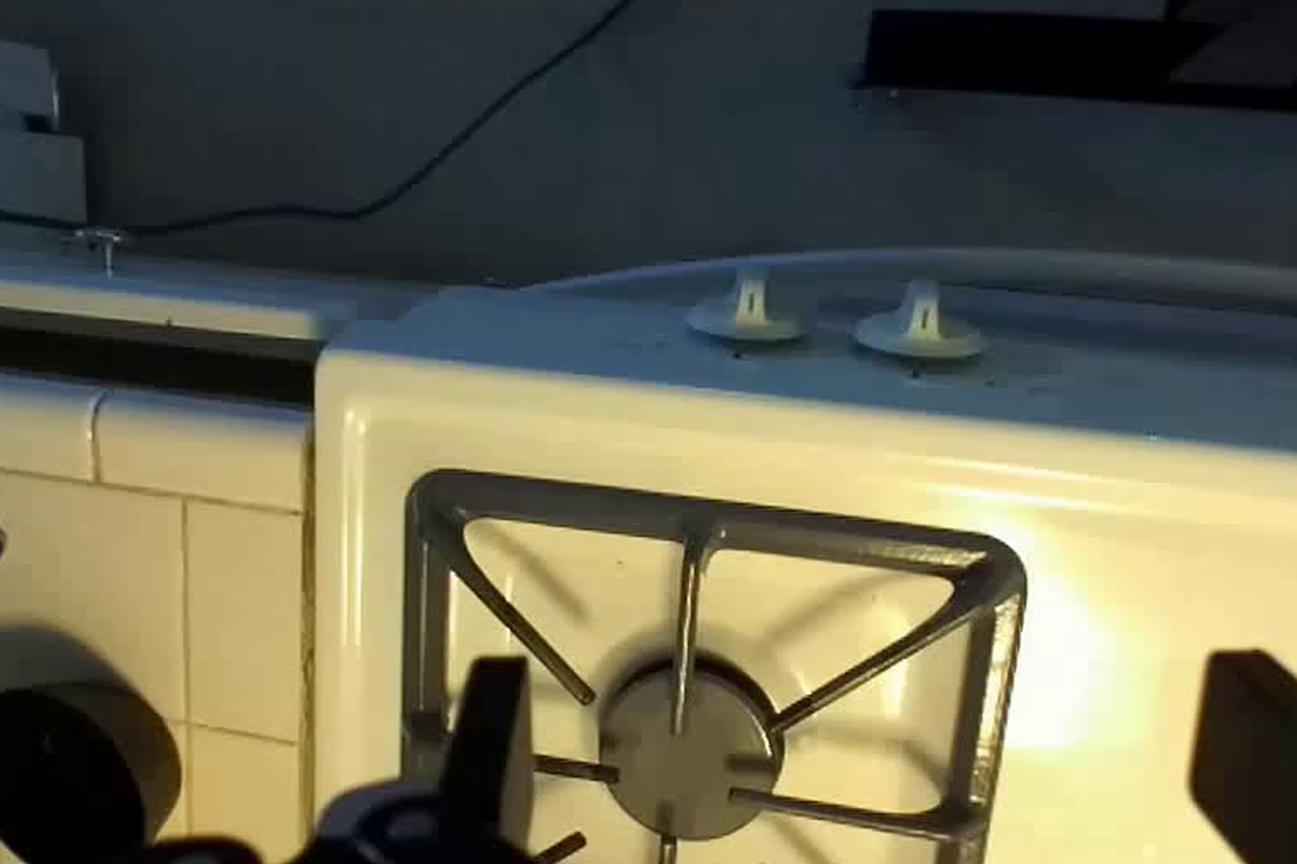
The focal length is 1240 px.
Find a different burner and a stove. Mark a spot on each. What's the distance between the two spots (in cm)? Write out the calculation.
Different burner: pixel (684, 771), depth ≈ 54.9 cm
Stove: pixel (866, 576), depth ≈ 52.1 cm
Offset in the image plane ≈ 11.5 cm
Depth offset = 54.9 − 52.1 = 2.8 cm
Total distance = √(offset in the image plane² + depth offset²) = √(11.5² + 2.8²) = 11.8 cm
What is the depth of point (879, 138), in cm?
124.3
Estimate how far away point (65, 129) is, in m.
1.440
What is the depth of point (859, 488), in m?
0.497
